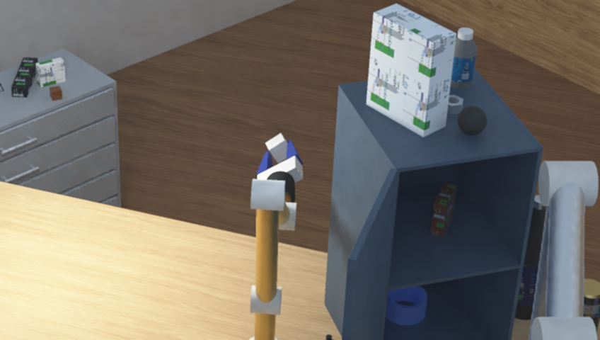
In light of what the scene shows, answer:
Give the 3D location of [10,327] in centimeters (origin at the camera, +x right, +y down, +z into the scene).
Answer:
(-62.5, 33.9, 292.0)

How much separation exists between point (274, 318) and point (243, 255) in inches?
15.39

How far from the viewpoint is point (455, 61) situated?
270.0 centimetres

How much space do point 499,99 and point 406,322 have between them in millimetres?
568

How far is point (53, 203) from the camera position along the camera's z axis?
331.0cm

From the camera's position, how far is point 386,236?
98.52 inches

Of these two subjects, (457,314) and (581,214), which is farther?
(457,314)

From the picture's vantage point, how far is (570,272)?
2351 millimetres

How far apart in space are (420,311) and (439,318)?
0.06m

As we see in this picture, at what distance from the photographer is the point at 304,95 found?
5276 mm

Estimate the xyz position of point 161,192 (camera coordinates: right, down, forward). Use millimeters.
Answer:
(-478, 77, 4683)

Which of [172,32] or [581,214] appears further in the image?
[172,32]

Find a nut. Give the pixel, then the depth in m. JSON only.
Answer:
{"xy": [454, 105], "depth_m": 2.634}

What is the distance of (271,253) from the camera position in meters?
2.65

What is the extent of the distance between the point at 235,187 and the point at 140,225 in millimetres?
1488

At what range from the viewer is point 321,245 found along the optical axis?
4465 millimetres

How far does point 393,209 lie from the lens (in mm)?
2520

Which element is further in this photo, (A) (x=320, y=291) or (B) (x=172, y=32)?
(B) (x=172, y=32)
